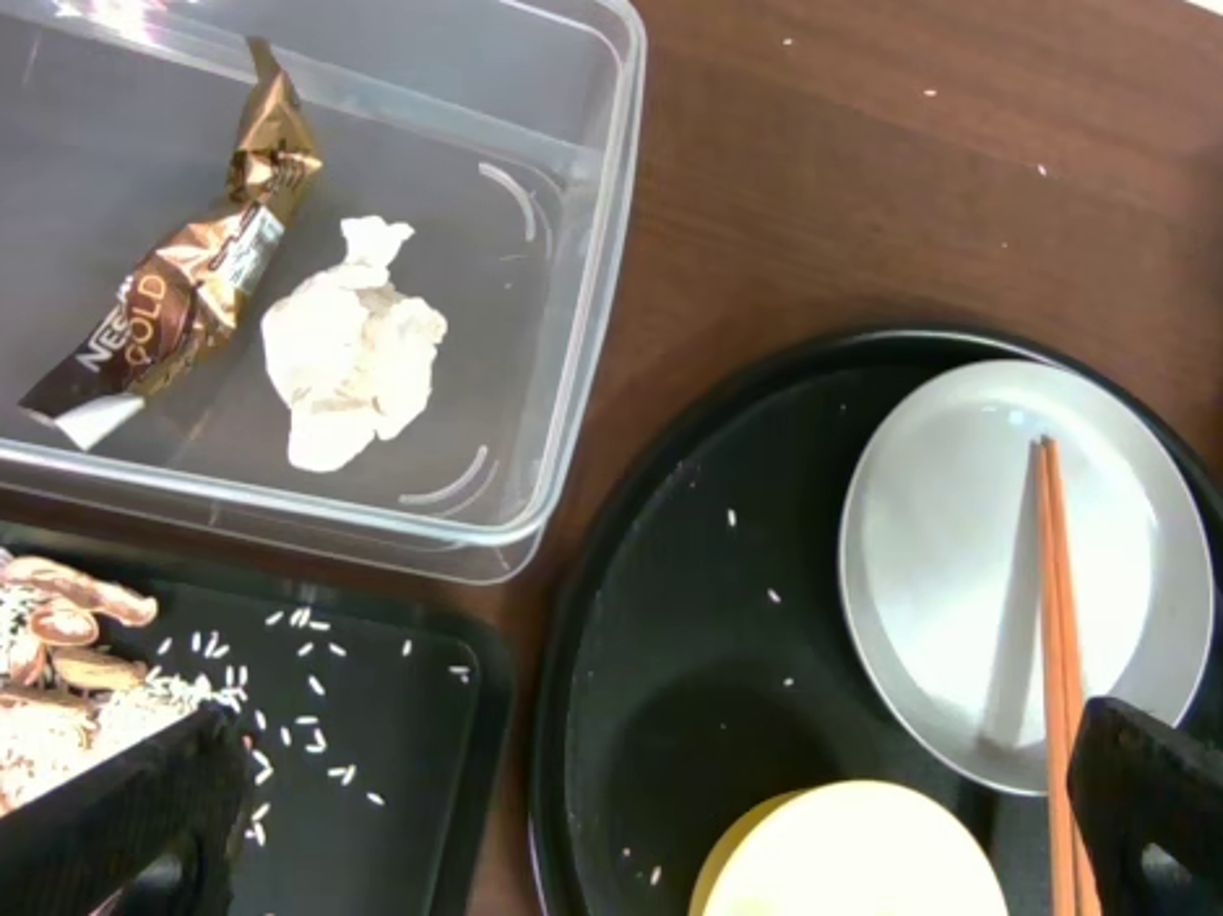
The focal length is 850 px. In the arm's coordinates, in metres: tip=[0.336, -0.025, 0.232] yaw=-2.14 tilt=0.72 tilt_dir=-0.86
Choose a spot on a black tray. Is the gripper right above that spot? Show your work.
Black tray: at (709, 703)
Going straight down, the gripper lands at: (508, 676)
Offset right in the image ≈ 0.079 m
Offset up in the image ≈ -0.011 m
Image right, in the arm's axes = (cos(yaw), sin(yaw)) = (cos(-2.14), sin(-2.14)) = (-0.539, -0.842)
Image up, in the arm's axes = (-sin(yaw), cos(yaw)) = (0.842, -0.539)
Move = offset right × image right + offset up × image up = 0.079 × (-0.539, -0.842) + (-0.011) × (0.842, -0.539) = (-0.052, -0.061) m
Target = tip + move = (0.336, -0.025) + (-0.052, -0.061) = (0.284, -0.086) m
Length of the move = √((-0.052)² + (-0.061)²) = 0.080 m
Lined up (within 0.02 m)? 0.080 ≥ 0.02, so no
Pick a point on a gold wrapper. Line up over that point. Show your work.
Gold wrapper: at (188, 287)
Going straight down, the gripper lands at: (508, 676)
Offset right in the image ≈ -0.121 m
Offset up in the image ≈ 0.132 m
Image right, in the arm's axes = (cos(yaw), sin(yaw)) = (cos(-2.14), sin(-2.14)) = (-0.539, -0.842)
Image up, in the arm's axes = (-sin(yaw), cos(yaw)) = (0.842, -0.539)
Move = offset right × image right + offset up × image up = -0.121 × (-0.539, -0.842) + 0.132 × (0.842, -0.539) = (0.176, 0.031) m
Target = tip + move = (0.336, -0.025) + (0.176, 0.031) = (0.512, 0.006) m
Length of the move = √(0.176² + 0.031²) = 0.179 m
Lined up already (within 0.02 m)? 0.179 ≥ 0.02, so no
